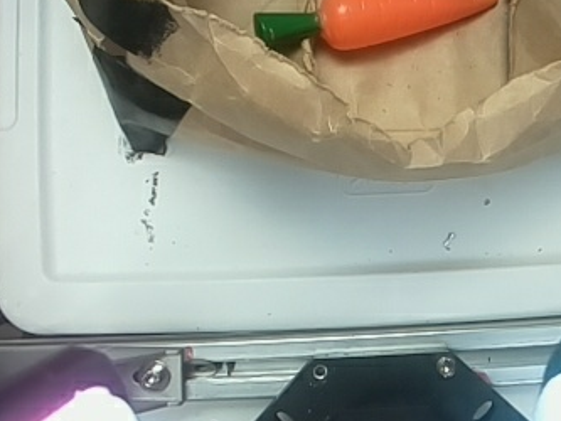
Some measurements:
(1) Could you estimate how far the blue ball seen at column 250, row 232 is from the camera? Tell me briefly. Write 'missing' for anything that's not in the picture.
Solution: missing
(2) Give the pixel coordinates of a carrot. Write 'missing' for anything that's not in the picture.
Solution: column 386, row 15
(3) Camera distance of the point at column 238, row 184? Use a full sentence.
Solution: The point at column 238, row 184 appears at a camera distance of 286 mm.
(4) Give the pixel coordinates of a white lid. Write 'missing' for anything that's not in the picture.
Solution: column 396, row 263
